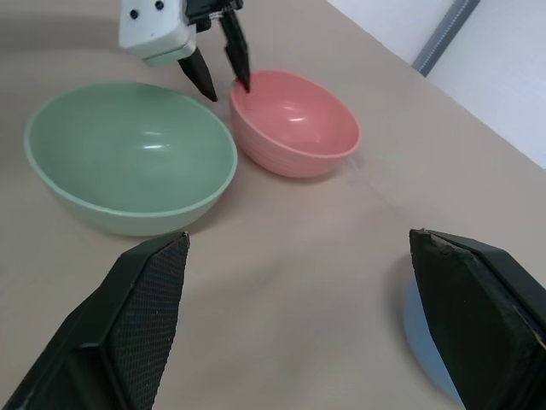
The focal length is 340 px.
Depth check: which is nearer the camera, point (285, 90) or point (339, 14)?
point (285, 90)
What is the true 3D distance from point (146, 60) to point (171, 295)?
21.1 centimetres
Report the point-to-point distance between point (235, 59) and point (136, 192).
15.1 centimetres
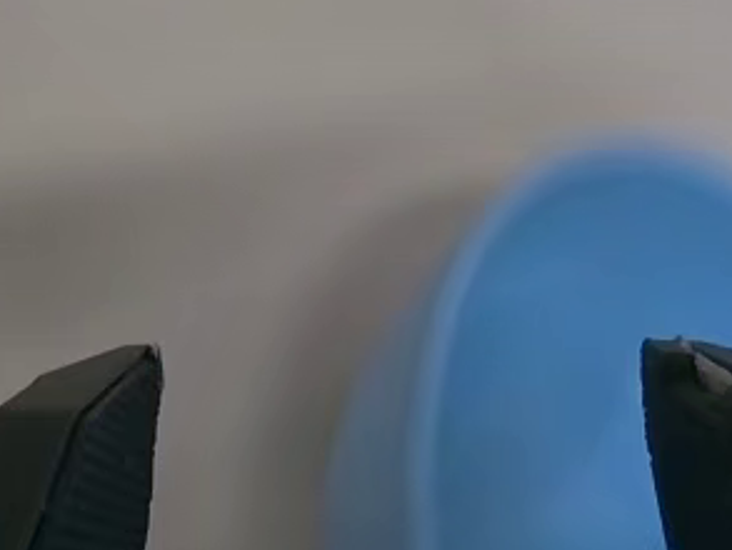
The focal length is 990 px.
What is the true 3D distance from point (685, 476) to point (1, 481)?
6.0 centimetres
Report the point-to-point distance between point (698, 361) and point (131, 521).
5.4 centimetres
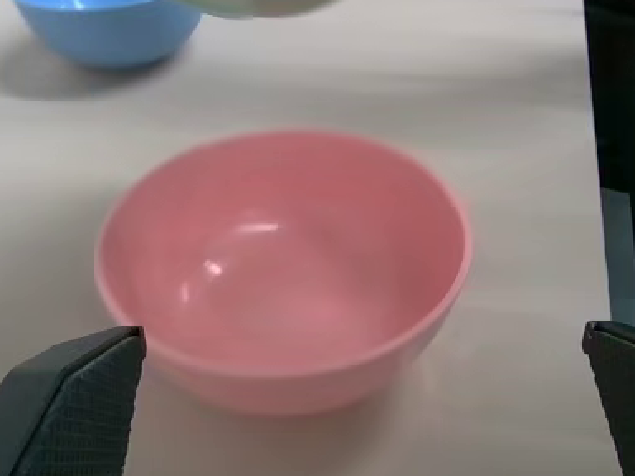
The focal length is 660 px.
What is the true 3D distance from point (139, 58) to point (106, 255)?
22.9 centimetres
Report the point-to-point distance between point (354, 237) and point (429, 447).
9.9 centimetres
